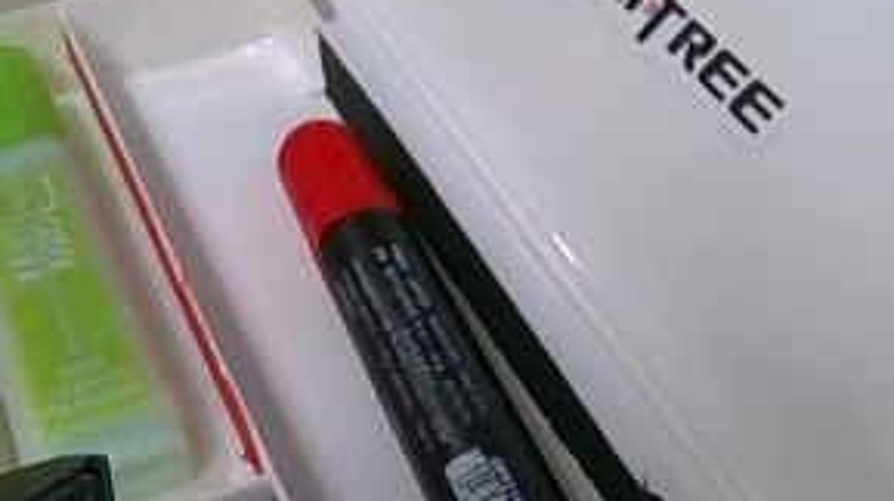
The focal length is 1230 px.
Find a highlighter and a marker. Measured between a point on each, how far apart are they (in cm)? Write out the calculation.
Highlighter: at (60, 267), depth ≈ 21.6 cm
Marker: at (443, 406), depth ≈ 19.0 cm
Difference across the image ≈ 7.2 cm
Depth difference = 21.6 - 19.0 = 2.6 cm
Straight-line distance = √(difference across the image² + depth difference²) = √(7.2² + 2.6²) = 7.7 cm
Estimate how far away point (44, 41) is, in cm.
26.3
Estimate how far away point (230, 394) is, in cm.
20.1
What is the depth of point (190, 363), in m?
0.22
